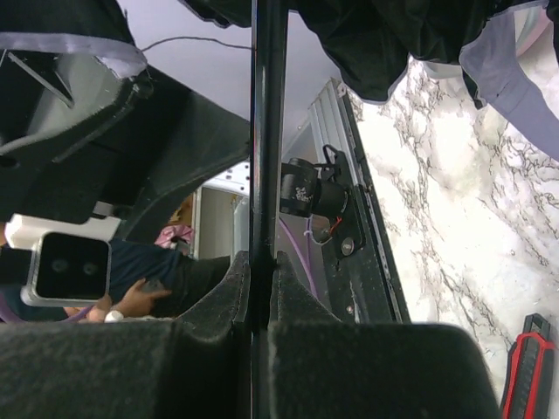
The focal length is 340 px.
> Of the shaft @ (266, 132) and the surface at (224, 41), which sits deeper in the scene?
surface at (224, 41)
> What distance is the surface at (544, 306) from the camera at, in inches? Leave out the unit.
12.3
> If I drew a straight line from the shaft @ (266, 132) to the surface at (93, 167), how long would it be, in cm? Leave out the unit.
13.4
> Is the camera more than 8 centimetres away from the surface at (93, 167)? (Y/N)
Y
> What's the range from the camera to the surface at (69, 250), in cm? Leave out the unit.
21.7
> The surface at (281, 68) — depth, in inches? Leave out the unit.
3.8
